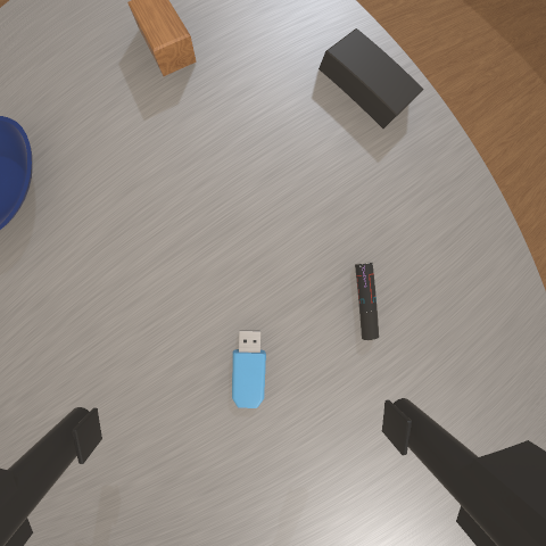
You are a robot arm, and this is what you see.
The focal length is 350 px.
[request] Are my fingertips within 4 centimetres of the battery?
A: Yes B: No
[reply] B
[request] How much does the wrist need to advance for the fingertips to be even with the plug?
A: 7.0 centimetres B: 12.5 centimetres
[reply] A
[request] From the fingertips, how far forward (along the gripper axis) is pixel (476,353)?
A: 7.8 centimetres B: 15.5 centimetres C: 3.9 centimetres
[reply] A
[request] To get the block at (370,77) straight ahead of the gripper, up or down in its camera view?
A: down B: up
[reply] B
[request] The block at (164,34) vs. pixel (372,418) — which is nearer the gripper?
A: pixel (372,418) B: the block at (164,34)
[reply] A
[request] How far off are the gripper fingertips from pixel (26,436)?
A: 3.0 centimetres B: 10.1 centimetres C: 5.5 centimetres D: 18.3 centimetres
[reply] D
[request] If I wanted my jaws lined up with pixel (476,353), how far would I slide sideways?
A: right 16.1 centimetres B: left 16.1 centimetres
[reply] A
